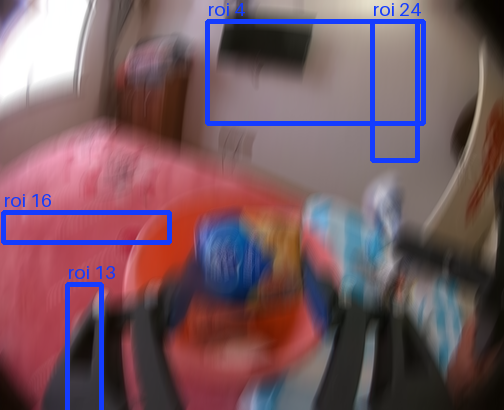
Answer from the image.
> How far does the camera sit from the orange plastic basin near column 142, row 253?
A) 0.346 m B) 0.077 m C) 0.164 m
C) 0.164 m
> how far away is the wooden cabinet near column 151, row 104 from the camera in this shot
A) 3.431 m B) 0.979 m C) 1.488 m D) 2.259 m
C) 1.488 m
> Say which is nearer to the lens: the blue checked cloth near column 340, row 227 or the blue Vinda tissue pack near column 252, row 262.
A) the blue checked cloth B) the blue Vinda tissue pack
B) the blue Vinda tissue pack
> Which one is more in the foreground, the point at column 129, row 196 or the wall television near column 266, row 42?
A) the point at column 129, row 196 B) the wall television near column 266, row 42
A) the point at column 129, row 196
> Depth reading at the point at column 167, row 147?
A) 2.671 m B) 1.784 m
B) 1.784 m
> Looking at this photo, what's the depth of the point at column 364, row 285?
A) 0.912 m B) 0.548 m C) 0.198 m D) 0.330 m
D) 0.330 m
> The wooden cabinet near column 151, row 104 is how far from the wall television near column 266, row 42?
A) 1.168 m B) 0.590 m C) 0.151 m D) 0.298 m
A) 1.168 m
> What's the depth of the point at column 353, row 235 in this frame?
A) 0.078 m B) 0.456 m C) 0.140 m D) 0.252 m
B) 0.456 m
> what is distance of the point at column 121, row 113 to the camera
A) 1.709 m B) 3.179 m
A) 1.709 m
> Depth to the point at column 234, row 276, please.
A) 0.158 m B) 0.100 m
B) 0.100 m
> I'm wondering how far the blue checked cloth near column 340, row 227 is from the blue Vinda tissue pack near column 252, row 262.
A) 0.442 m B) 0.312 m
A) 0.442 m
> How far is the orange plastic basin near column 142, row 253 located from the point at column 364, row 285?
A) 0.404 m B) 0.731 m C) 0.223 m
A) 0.404 m
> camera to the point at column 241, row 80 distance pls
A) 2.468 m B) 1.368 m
B) 1.368 m
